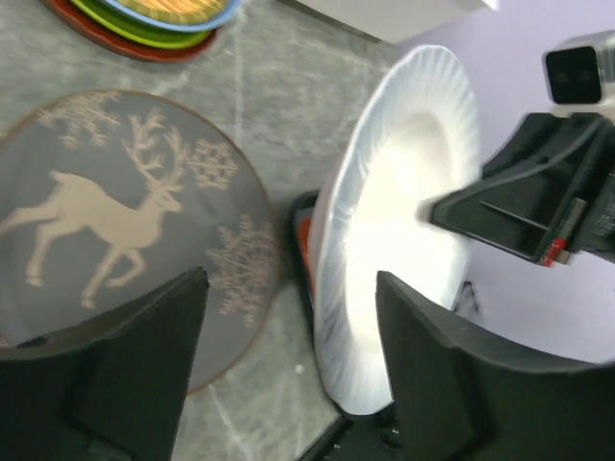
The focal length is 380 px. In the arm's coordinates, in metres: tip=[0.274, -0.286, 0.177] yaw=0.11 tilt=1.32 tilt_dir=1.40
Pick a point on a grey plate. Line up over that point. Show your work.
Grey plate: pixel (127, 192)
Going straight down, the gripper lands at: (291, 277)
Error right in the picture ≈ -0.015 m
Error up in the picture ≈ 0.076 m
Picture right, in the arm's axes = (cos(yaw), sin(yaw)) = (cos(0.11), sin(0.11)) = (0.994, 0.110)
Picture up, in the arm's axes = (-sin(yaw), cos(yaw)) = (-0.110, 0.994)
Move = error right × picture right + error up × picture up = -0.015 × (0.994, 0.110) + 0.076 × (-0.110, 0.994) = (-0.023, 0.074) m
Target = tip + move = (0.274, -0.286) + (-0.023, 0.074) = (0.251, -0.212) m
Distance to move = √((-0.023)² + 0.074²) = 0.077 m
Lined up to begin with (within 0.02 m)? 0.077 ≥ 0.02, so no
